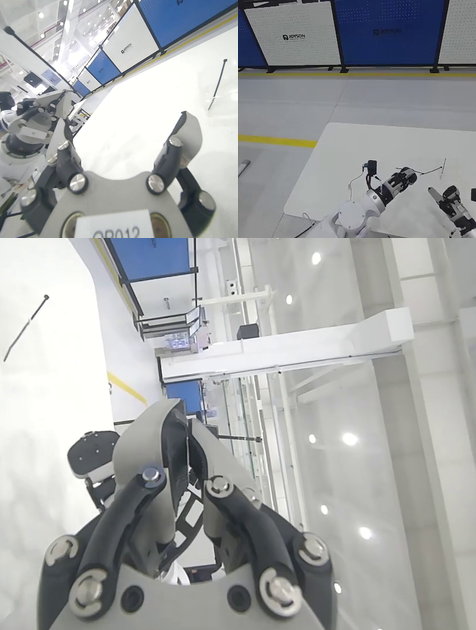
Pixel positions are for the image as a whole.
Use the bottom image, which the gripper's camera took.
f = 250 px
> Which one is closer to the lens, the spot at <466, 404> or the spot at <401, 551>, in this image?
spot at <466, 404>
> Which one is closer to the lens, the spot at <363, 578> or the spot at <98, 262>, in this image?
spot at <98, 262>
> Which one is closer to the lens, the spot at <351, 509> or the spot at <348, 324>, in this image?
spot at <348, 324>
> Estimate how far from the lens the spot at <227, 299> is. Give it in metres.
4.17
